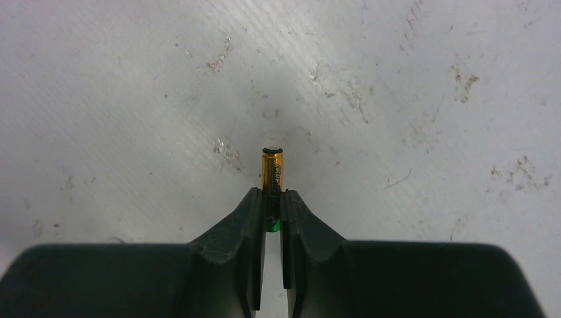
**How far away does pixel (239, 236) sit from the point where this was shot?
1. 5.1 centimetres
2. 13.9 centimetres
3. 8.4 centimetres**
3.

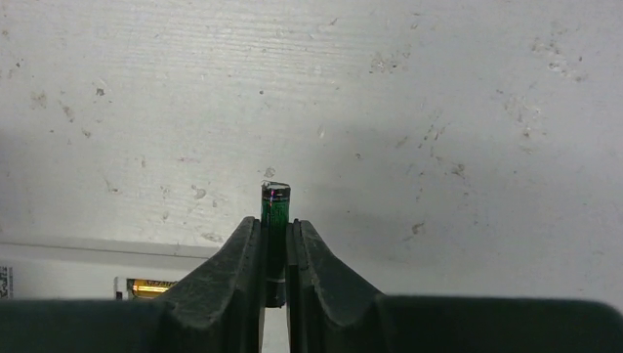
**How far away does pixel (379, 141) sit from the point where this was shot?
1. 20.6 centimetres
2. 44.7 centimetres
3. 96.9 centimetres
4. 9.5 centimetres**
1.

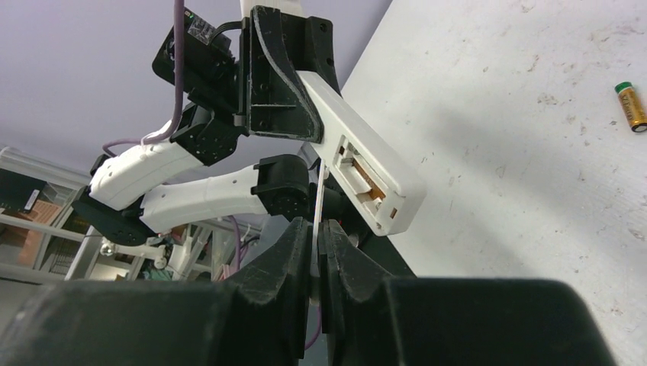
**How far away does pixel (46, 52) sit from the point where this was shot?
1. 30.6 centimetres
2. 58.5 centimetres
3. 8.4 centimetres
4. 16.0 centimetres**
2.

